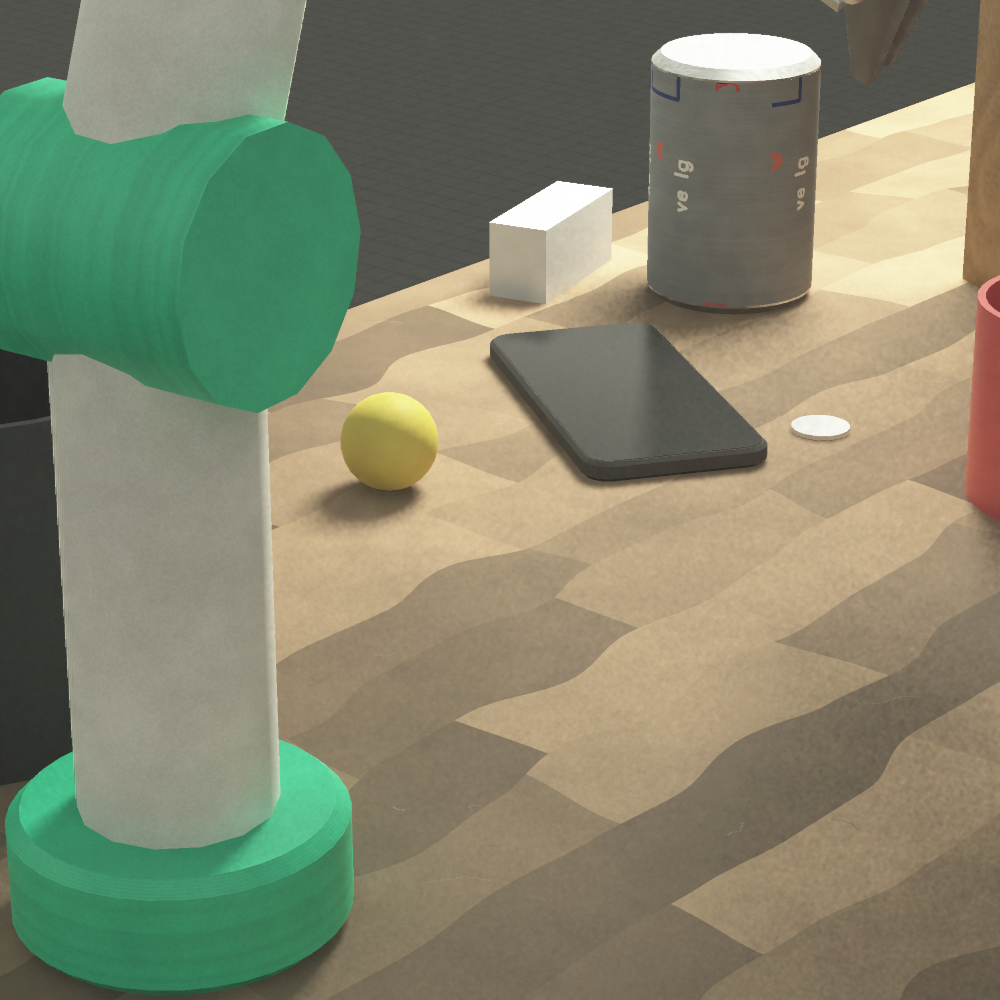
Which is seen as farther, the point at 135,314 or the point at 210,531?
the point at 210,531

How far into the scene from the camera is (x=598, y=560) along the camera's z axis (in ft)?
3.31

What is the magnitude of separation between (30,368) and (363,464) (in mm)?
129

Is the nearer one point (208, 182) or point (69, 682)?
point (208, 182)

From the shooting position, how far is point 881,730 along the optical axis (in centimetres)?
88.7

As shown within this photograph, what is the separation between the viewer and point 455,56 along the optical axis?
218.17 inches

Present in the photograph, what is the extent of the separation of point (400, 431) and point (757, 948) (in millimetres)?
331

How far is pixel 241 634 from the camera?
0.73 metres

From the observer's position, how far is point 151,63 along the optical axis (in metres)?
0.68

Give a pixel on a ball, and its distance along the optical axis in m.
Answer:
[389, 441], 1.046 m

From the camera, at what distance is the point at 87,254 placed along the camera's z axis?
26.73 inches

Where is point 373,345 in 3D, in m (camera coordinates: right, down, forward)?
(-0.054, -0.066, 1.217)

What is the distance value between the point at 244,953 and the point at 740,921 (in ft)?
0.45

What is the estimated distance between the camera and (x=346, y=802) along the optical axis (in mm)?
778

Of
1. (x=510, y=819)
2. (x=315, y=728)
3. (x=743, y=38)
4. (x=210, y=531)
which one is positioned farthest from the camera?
(x=743, y=38)

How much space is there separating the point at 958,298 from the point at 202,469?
0.64m

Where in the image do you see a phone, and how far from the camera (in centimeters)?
(626, 402), 113.1 centimeters

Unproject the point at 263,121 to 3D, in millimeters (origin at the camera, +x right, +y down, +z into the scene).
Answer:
(-57, -91, 686)

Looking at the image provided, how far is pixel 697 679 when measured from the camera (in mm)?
920
